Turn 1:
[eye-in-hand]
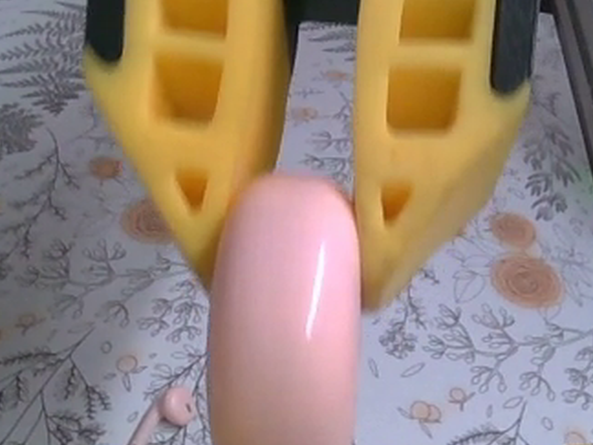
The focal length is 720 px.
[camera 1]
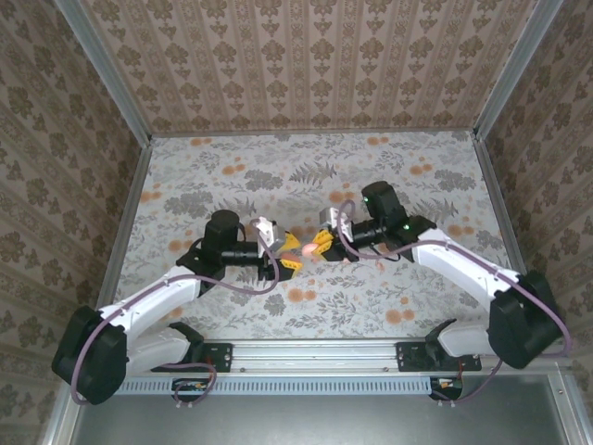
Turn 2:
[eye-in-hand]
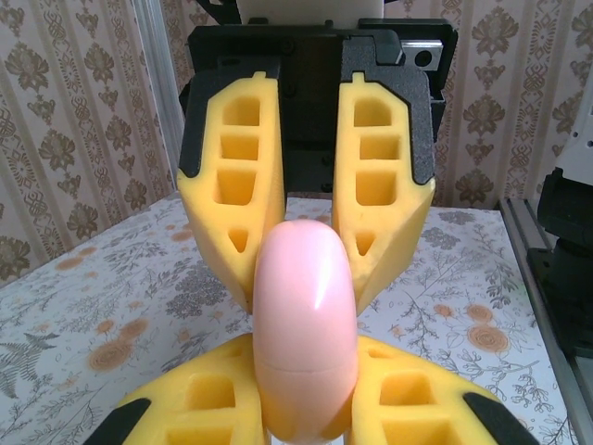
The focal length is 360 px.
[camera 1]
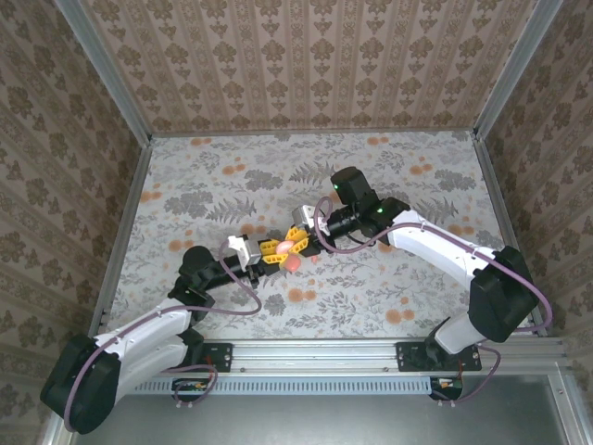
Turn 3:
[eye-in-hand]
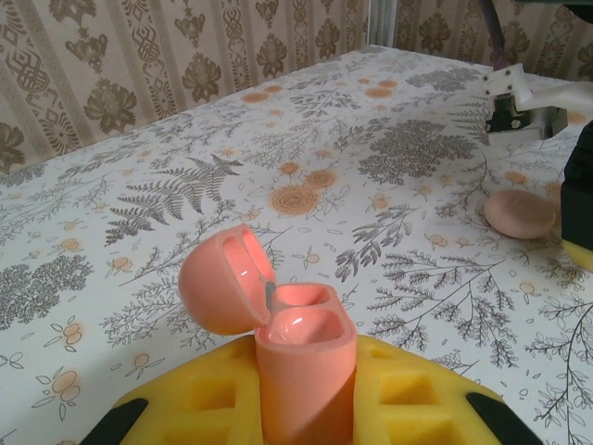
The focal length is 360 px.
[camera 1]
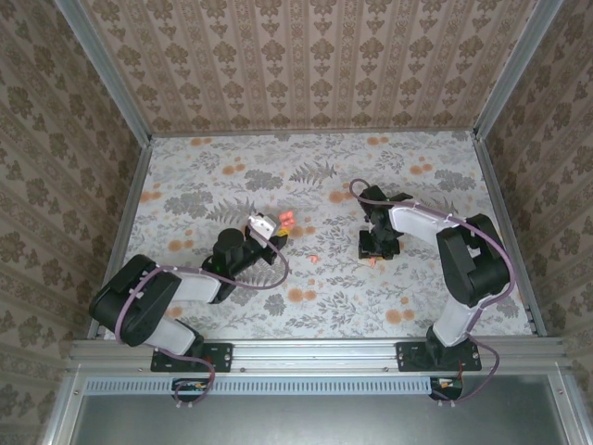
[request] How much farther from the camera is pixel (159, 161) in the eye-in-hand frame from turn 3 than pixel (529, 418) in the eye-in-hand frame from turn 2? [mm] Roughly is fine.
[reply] 112 mm.
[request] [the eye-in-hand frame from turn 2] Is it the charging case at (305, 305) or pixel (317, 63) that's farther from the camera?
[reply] Pixel (317, 63).
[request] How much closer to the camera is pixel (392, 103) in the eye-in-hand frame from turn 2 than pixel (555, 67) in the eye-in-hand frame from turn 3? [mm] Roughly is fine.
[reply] 483 mm.
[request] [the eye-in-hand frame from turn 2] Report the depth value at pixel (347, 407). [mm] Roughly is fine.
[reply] 65 mm.
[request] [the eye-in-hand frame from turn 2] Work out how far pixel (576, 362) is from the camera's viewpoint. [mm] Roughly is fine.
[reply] 337 mm.
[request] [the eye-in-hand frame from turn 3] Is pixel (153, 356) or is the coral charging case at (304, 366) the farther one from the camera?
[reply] Pixel (153, 356).
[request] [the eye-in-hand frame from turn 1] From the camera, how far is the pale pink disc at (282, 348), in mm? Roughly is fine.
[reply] 88 mm.
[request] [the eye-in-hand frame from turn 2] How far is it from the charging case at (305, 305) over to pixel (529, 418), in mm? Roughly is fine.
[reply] 326 mm.
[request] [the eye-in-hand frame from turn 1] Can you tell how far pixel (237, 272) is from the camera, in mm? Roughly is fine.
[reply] 92 mm.
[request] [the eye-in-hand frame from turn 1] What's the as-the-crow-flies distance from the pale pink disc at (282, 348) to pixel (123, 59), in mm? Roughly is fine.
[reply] 50 mm.
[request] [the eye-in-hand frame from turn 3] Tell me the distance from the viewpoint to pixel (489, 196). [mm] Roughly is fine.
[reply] 324 mm.
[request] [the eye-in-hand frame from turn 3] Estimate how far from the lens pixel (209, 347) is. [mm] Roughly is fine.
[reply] 220 mm.
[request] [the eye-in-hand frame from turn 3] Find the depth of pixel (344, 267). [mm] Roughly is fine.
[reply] 266 mm.
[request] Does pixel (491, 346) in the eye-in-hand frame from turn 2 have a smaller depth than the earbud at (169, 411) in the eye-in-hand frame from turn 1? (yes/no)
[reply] No.
